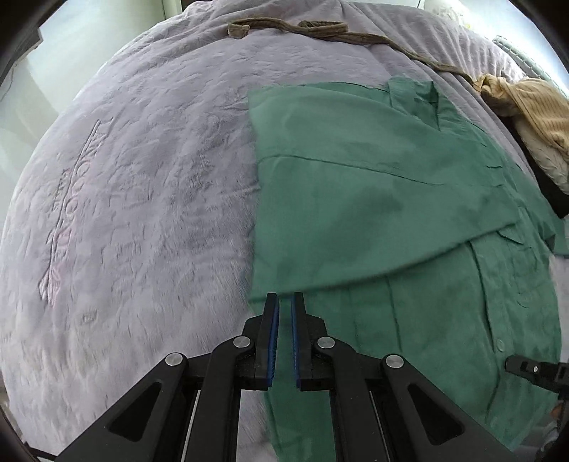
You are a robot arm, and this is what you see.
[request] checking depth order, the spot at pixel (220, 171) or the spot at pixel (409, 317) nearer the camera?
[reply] The spot at pixel (409, 317)
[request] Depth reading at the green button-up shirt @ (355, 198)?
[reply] 15.8 centimeters
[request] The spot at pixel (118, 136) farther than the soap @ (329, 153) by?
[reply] The camera can't see the soap from here.
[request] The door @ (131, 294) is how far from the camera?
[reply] No door in view, so I can't say.
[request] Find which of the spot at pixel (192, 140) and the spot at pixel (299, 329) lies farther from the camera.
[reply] The spot at pixel (192, 140)
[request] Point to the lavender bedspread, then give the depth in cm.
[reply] (142, 195), 16.3 centimeters
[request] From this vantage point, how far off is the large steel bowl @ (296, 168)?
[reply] I can't spot any large steel bowl.
